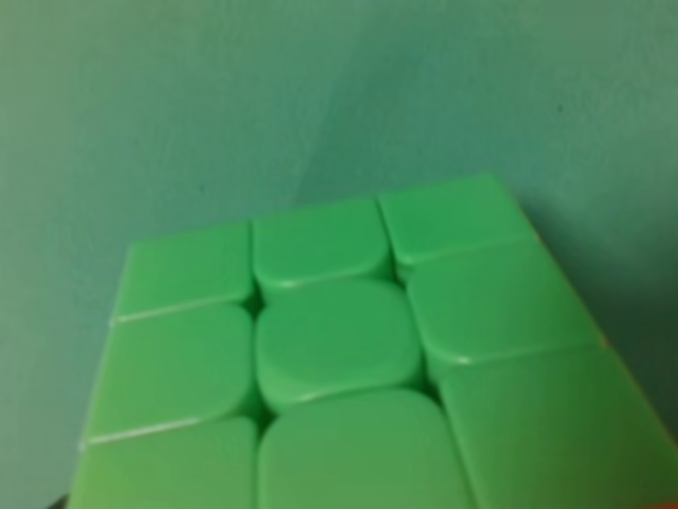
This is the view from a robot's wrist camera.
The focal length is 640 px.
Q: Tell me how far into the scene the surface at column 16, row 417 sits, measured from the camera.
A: 0.170 m
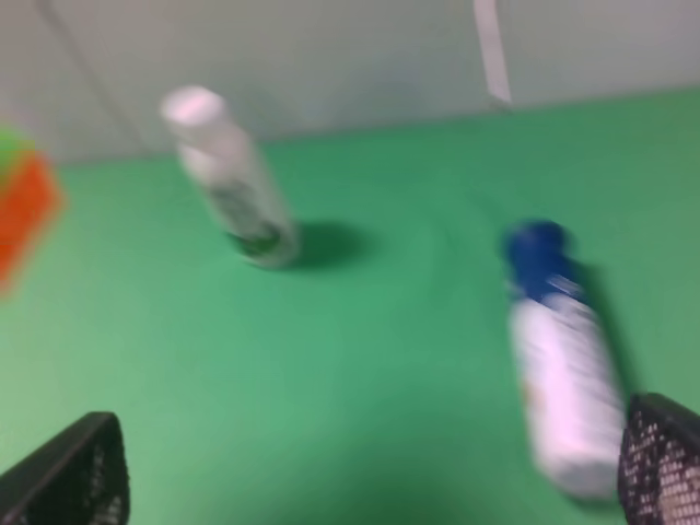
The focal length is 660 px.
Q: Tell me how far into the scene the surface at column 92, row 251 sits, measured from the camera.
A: 0.661 m
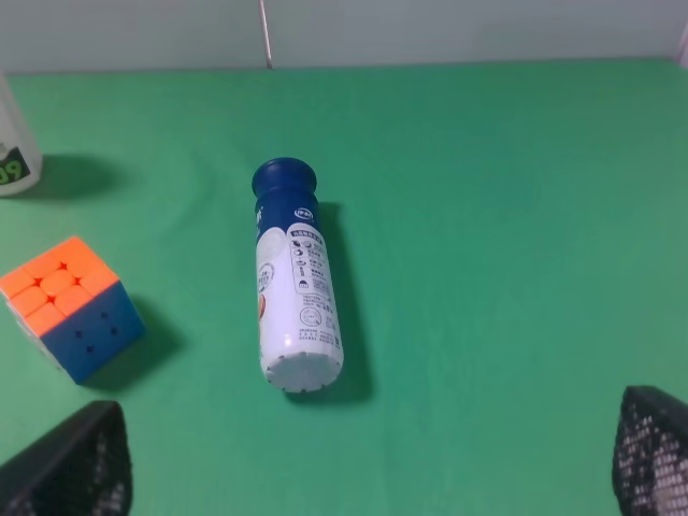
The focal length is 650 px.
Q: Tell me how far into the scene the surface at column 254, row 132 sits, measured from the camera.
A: 0.586 m
